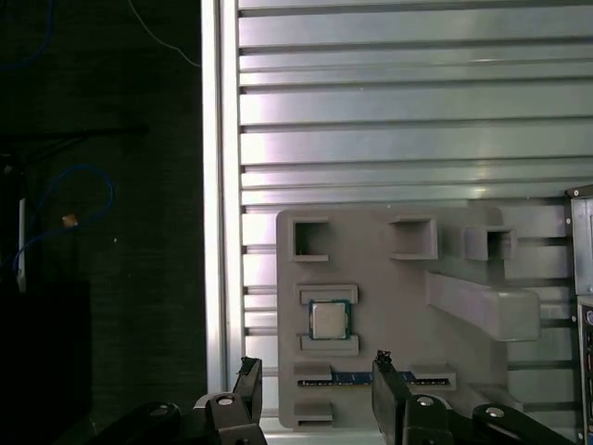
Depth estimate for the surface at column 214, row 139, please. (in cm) 36.5 centimetres.
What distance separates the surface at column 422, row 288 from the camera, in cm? 35.0 centimetres.
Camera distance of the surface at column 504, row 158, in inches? 14.2 inches.
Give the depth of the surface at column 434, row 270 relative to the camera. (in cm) 35.1 centimetres.
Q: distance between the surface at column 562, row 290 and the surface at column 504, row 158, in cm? 14.0 centimetres.
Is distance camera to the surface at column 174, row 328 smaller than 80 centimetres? No.
